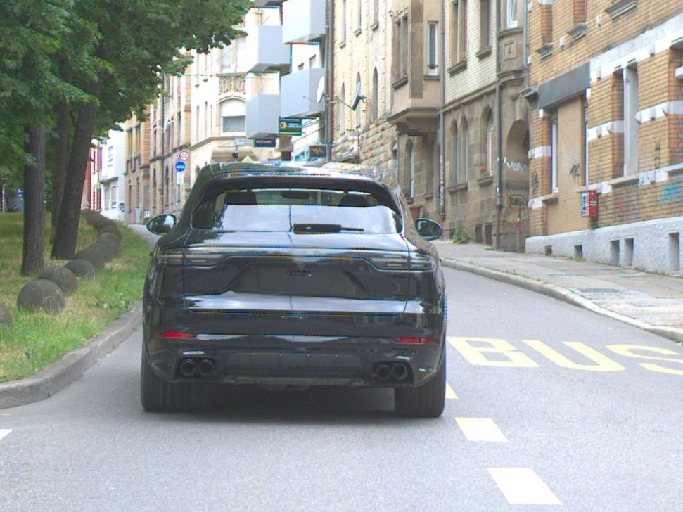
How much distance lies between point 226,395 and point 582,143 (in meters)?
35.7

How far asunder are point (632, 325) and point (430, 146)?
142ft

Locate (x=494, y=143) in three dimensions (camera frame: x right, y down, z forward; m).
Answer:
(3.85, -2.80, 60.56)

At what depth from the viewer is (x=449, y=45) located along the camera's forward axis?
2589 inches

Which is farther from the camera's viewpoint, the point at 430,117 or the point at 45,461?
the point at 430,117

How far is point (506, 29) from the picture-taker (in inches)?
2342

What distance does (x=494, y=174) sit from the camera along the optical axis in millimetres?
60703

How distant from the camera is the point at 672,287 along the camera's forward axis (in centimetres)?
3569

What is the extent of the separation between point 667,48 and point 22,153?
1437cm

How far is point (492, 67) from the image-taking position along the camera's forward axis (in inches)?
2387

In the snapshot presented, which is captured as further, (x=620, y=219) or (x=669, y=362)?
(x=620, y=219)

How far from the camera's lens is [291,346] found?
14477 millimetres

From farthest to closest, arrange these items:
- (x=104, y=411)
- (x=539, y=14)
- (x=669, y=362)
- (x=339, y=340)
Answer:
(x=539, y=14), (x=669, y=362), (x=104, y=411), (x=339, y=340)

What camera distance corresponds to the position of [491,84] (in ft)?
200

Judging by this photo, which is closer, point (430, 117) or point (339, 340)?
point (339, 340)

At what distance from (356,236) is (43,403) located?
2.76 meters

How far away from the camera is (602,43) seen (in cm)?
4735

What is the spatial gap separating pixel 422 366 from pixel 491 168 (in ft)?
158

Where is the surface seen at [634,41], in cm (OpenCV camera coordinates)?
(540, -391, 4430)

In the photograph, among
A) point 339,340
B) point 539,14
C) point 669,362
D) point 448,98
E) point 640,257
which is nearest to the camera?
point 339,340

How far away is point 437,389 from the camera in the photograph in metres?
15.0

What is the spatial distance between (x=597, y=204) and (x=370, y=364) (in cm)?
3437

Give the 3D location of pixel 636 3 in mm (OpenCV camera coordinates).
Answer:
(5330, -4521, 43400)
